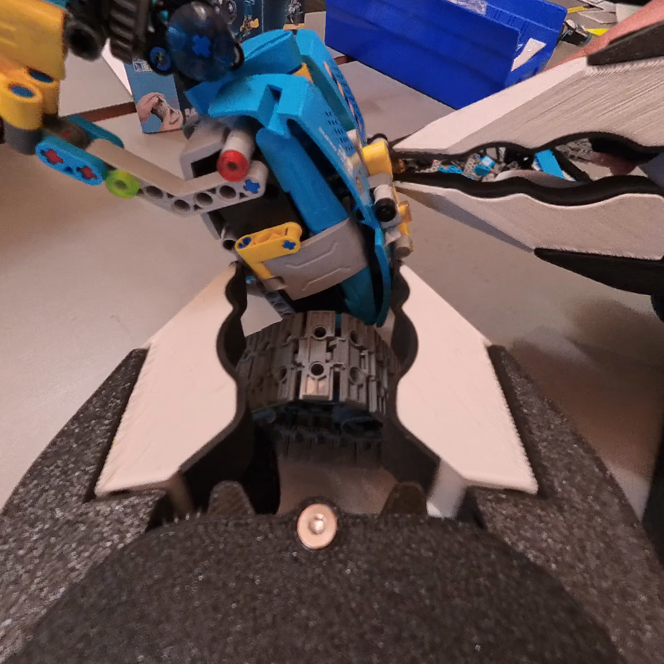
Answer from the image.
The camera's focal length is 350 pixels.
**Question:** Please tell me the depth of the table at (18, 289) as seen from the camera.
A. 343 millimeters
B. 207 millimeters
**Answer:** B. 207 millimeters

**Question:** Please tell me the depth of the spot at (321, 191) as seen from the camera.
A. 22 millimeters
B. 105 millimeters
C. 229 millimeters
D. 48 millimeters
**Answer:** B. 105 millimeters

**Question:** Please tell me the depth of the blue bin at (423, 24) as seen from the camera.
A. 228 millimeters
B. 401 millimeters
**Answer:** B. 401 millimeters

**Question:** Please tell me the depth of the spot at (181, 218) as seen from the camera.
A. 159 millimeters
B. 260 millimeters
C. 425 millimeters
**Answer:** B. 260 millimeters

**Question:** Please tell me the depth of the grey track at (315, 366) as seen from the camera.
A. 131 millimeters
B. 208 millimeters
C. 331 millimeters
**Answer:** A. 131 millimeters

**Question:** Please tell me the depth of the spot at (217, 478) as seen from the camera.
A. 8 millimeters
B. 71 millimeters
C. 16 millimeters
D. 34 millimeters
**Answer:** B. 71 millimeters

